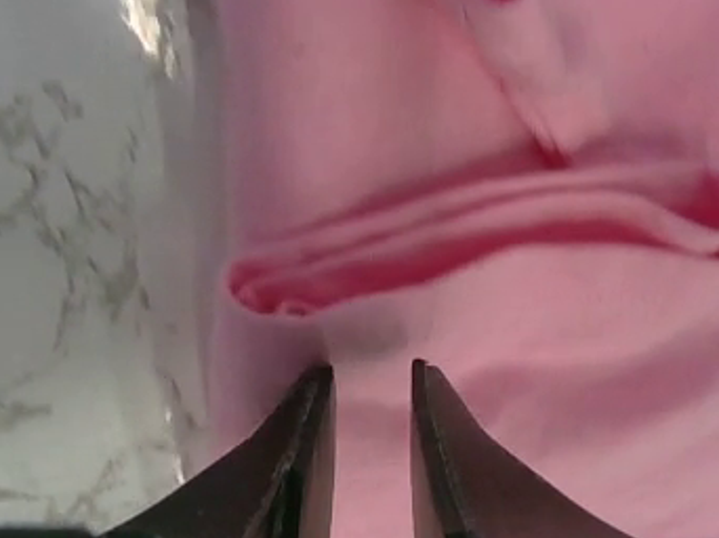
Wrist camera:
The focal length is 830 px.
* **the pink cloth located at <625, 118> distance from fingertips (cm):** 7.1
